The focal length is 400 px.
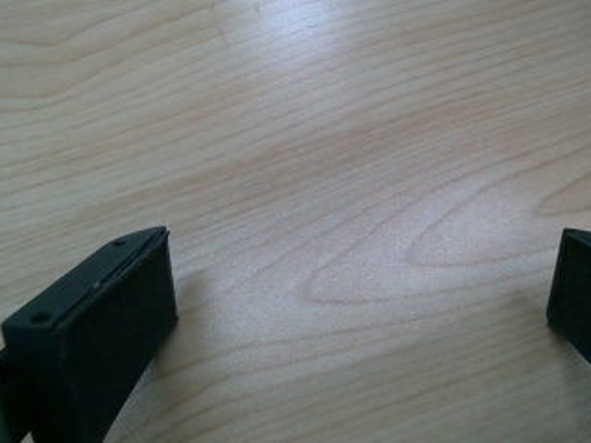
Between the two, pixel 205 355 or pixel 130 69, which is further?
pixel 130 69

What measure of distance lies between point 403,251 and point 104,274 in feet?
0.227

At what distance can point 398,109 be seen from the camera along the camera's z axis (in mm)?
124

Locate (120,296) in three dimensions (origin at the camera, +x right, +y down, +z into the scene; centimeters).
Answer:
(-2.9, 1.2, 6.8)

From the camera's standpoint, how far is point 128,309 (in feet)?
0.230

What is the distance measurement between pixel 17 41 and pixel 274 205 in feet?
0.378

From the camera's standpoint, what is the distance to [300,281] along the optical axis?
4.00 inches

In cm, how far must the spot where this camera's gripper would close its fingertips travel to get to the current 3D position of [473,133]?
5.0

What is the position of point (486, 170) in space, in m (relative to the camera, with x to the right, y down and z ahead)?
(0.056, -0.015, 0.112)

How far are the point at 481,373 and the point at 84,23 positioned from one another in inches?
6.77

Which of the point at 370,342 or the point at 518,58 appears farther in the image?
the point at 518,58

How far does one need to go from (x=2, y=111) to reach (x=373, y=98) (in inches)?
4.64

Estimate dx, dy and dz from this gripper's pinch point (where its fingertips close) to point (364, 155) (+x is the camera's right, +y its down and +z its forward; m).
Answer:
(0.002, -0.027, 0.005)

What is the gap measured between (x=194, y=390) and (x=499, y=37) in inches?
5.79

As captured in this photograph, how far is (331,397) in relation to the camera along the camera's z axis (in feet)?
0.293

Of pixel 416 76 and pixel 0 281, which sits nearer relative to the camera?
pixel 0 281

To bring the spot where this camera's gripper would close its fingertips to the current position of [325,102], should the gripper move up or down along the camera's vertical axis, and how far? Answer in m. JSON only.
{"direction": "up", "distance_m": 0.045}

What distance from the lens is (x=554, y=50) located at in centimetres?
13.2

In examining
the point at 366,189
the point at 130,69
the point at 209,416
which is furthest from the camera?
the point at 130,69

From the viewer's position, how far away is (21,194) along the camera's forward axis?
118 millimetres

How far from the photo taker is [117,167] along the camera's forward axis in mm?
121

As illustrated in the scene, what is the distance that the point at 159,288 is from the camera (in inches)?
3.20

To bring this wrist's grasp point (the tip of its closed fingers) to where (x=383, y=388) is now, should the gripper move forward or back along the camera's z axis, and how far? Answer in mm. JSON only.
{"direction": "back", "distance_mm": 23}

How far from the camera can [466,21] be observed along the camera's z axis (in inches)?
5.55

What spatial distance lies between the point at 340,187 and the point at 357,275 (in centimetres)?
2.6

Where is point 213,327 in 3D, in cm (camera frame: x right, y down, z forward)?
(-2.0, 2.6, 9.8)

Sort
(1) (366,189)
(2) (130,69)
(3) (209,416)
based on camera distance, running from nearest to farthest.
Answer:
(3) (209,416)
(1) (366,189)
(2) (130,69)
